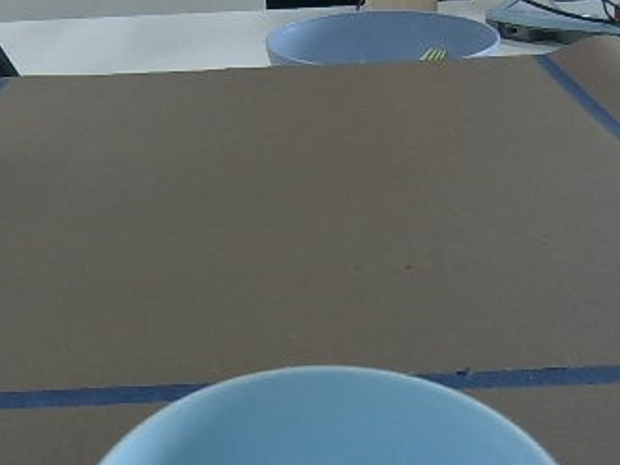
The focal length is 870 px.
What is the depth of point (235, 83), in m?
0.62
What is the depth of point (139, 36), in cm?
116.5
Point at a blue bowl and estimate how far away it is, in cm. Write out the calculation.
Position in the image: (368, 36)
Opposite edges: (266, 41), (494, 30)
Apparent size = sqrt((494 - 266)^2 + (41 - 30)^2) = 228 px
True size: about 19.5 cm
Distance from the camera = focal length * true size / apparent size = 870 * 19.5 / 228 = 74.4 cm
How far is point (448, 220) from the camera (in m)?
0.41
